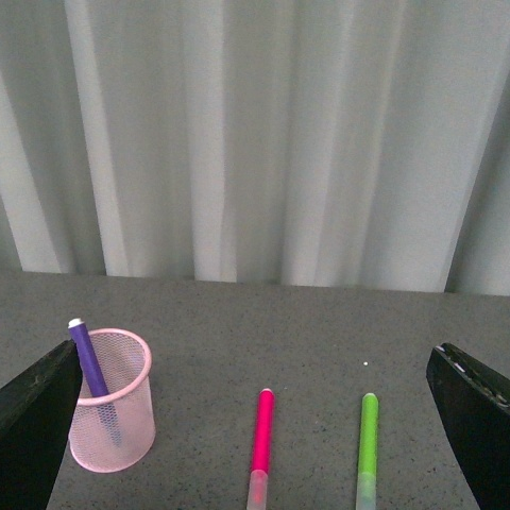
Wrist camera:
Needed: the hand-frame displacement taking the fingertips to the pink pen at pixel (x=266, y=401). 0.046 m right, 0.275 m down and 0.229 m forward
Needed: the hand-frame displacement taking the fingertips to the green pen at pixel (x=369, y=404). 0.150 m right, 0.271 m down and 0.221 m forward
